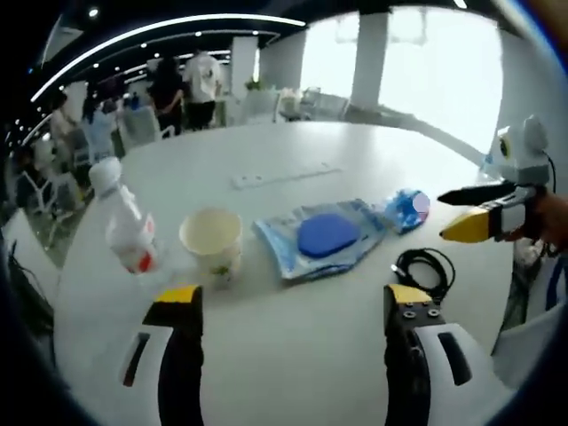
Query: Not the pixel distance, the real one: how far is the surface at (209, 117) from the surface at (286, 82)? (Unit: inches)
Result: About 111.1in, straight-line.
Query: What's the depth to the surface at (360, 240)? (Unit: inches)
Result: 11.2in from the camera.
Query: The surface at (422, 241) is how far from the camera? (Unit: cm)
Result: It's about 29.2cm away.
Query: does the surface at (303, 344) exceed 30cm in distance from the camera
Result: no
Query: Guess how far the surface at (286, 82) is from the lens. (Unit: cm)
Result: Looks like 394.2cm.
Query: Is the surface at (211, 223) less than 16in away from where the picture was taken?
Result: yes
